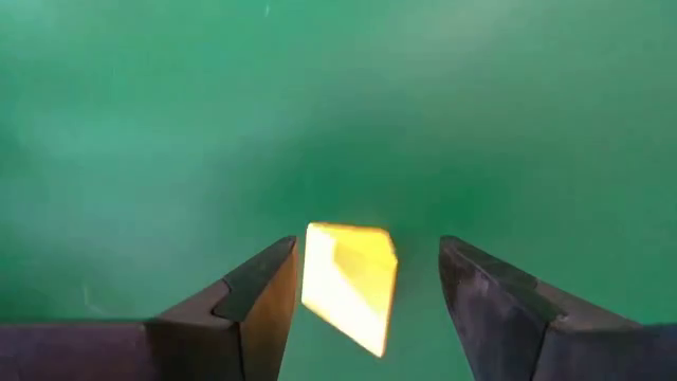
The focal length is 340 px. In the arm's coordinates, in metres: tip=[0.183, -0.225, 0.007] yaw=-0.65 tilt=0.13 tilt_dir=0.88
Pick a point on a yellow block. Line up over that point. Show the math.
Yellow block: at (349, 283)
Where the gripper would land: (372, 253)
Error right in the picture ~ -0.008 m
Error up in the picture ~ -0.008 m
Picture right, in the arm's axes = (cos(yaw), sin(yaw)) = (cos(-0.65), sin(-0.65)) = (0.796, -0.605)
Picture up, in the arm's axes = (-sin(yaw), cos(yaw)) = (0.605, 0.796)
Move = error right * picture right + error up * picture up = -0.008 * (0.796, -0.605) + (-0.008) * (0.605, 0.796) = (-0.011, -0.002) m
Goal = tip + move = (0.183, -0.225) + (-0.011, -0.002) = (0.172, -0.227) m
Length of the move = sqrt((-0.011)**2 + (-0.002)**2) = 0.011 m
Lined up to begin with (within 0.02 m)? 0.011 < 0.02, so yes
